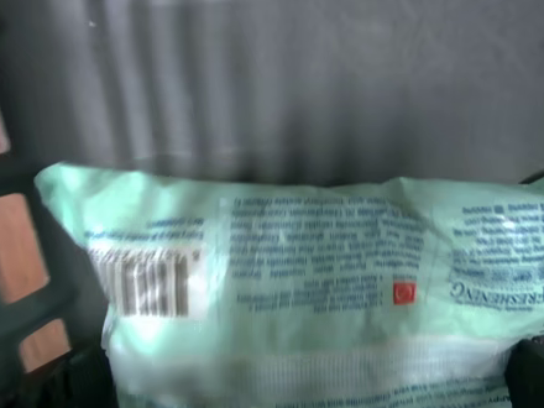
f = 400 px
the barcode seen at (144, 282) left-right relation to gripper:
left
